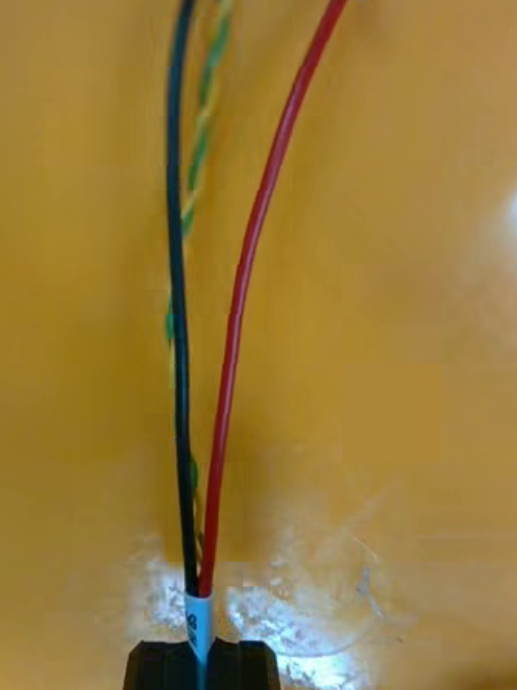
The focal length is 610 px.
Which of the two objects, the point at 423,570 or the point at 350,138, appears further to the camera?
the point at 423,570

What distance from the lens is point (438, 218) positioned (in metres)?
0.09

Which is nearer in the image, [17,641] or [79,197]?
[79,197]

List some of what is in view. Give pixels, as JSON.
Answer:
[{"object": "little white label", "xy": [198, 621]}, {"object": "cables", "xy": [178, 254]}]

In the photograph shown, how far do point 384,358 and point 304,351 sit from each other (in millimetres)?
13

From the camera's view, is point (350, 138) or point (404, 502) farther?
point (404, 502)

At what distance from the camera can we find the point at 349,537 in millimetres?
111

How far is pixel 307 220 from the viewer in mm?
91

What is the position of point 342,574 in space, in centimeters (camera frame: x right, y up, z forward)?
(1.6, -4.3, 11.4)

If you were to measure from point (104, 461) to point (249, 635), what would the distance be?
0.154ft

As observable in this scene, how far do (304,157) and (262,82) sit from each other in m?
0.01

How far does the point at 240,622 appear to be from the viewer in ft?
0.39

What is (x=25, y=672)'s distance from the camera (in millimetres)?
122

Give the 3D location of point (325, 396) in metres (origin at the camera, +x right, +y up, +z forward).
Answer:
(0.011, -0.009, 0.101)

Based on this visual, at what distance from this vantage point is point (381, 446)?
0.343ft

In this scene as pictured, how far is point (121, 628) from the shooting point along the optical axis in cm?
11.8

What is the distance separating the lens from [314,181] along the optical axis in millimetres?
89
